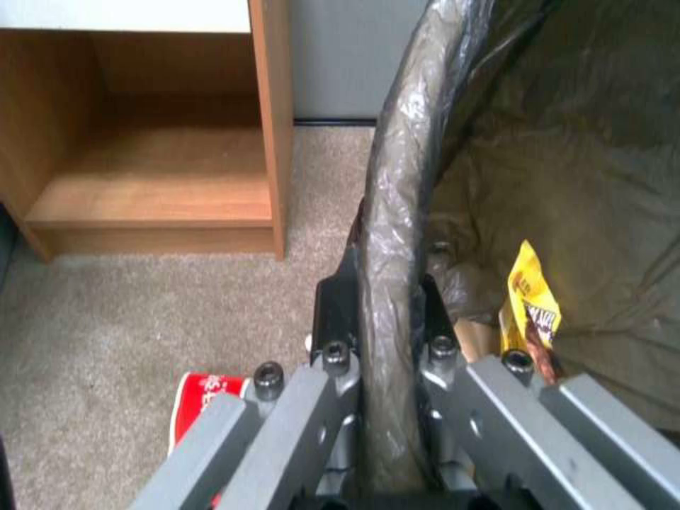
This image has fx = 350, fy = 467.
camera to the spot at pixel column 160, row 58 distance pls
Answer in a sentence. The camera is separated from the spot at pixel column 160, row 58 by 0.678 m.
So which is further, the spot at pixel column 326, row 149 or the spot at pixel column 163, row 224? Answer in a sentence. Of the spot at pixel column 326, row 149 and the spot at pixel column 163, row 224, the more distant from the viewpoint is the spot at pixel column 326, row 149.
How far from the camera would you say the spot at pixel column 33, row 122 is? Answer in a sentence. The spot at pixel column 33, row 122 lies at roughly 0.531 m from the camera.
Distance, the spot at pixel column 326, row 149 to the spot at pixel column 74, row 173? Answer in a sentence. The spot at pixel column 326, row 149 and the spot at pixel column 74, row 173 sit about 0.443 m from each other.
